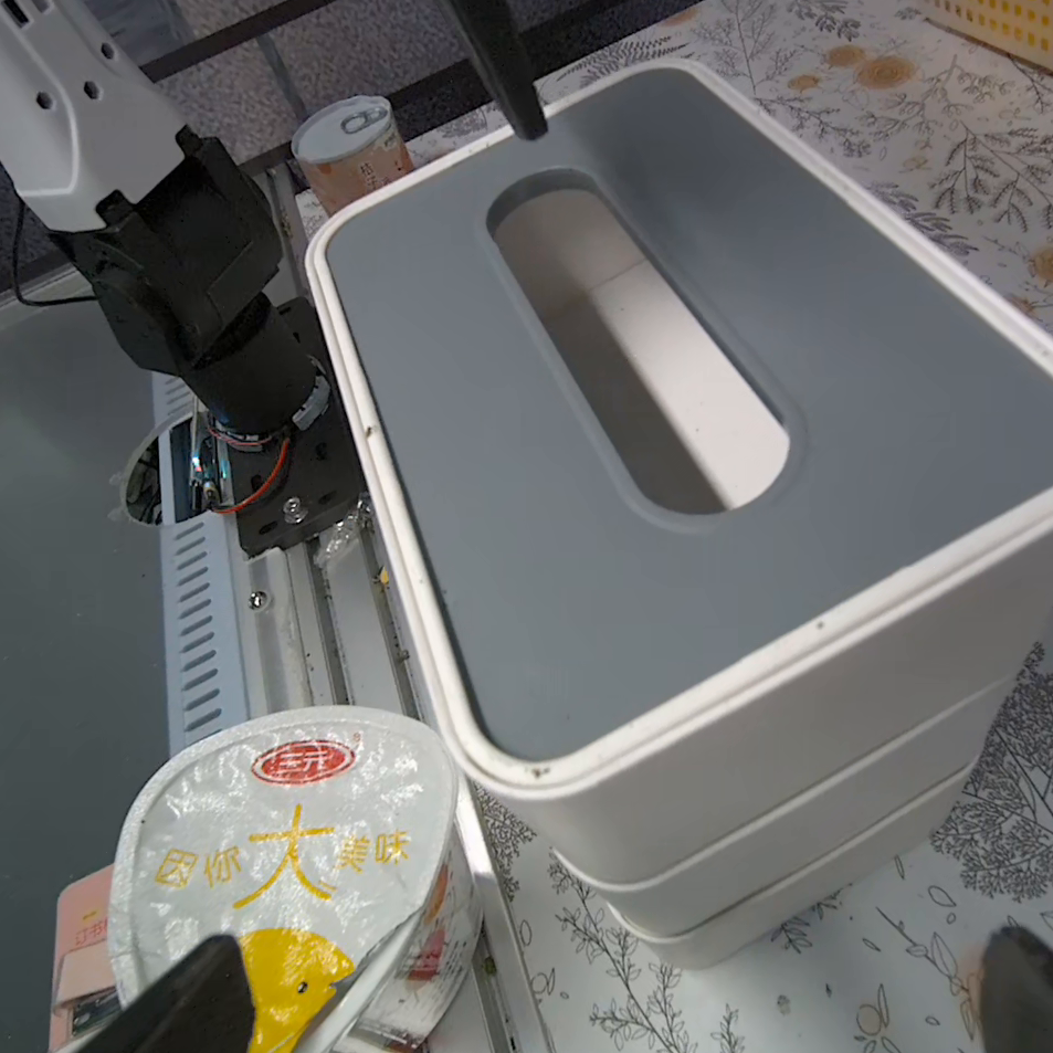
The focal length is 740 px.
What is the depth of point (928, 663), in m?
0.134
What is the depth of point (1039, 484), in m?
0.117
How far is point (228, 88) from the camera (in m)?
0.617
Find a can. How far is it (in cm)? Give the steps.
Position in the image: (354, 151)
Endpoints: (302, 175), (397, 124)
Apparent span = √((397 − 302)² + (175 − 124)²) = 108 px
Real span ≈ 7.5 cm
Depth = focal length × real span ÷ apparent span = 740 × 7.5 ÷ 108 = 51.4 cm
